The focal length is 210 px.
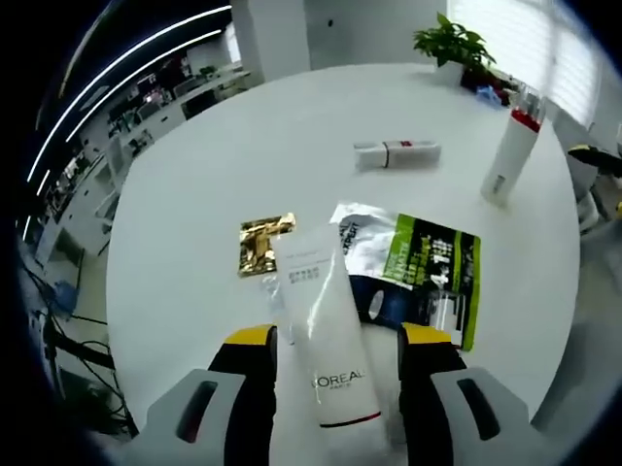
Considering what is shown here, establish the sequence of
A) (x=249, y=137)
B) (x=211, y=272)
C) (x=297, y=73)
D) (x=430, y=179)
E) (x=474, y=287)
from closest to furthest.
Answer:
1. (x=474, y=287)
2. (x=211, y=272)
3. (x=430, y=179)
4. (x=249, y=137)
5. (x=297, y=73)

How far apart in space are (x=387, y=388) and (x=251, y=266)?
0.530ft

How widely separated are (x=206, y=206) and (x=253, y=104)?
0.465 meters

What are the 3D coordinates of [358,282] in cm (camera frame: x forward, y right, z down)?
(16.6, 2.2, 3.6)

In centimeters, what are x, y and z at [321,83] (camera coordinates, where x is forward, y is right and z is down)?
(58.1, -3.6, -56.0)

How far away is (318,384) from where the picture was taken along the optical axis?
0.109 meters

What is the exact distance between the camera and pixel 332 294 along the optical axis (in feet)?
0.453

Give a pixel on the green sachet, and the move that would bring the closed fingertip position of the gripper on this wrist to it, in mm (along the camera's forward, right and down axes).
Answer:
(428, 277), offset (39, 86, -18)

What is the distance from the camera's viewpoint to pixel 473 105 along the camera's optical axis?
457 millimetres

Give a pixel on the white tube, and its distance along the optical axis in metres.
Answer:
(329, 357), 0.117 metres

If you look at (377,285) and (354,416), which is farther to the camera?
(377,285)

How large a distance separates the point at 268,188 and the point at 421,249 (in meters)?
0.193

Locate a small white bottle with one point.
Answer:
(397, 153)

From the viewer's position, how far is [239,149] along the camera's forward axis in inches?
12.88

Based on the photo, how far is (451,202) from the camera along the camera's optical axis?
21.3cm

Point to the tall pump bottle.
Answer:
(511, 146)

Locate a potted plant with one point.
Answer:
(455, 48)

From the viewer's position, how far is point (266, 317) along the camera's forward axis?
0.159 metres

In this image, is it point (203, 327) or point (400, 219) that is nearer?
point (203, 327)

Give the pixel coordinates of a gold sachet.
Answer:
(262, 243)

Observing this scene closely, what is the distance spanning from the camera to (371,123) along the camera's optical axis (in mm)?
336

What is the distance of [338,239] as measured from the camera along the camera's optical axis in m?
0.161

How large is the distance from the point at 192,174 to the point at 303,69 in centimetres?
276.4
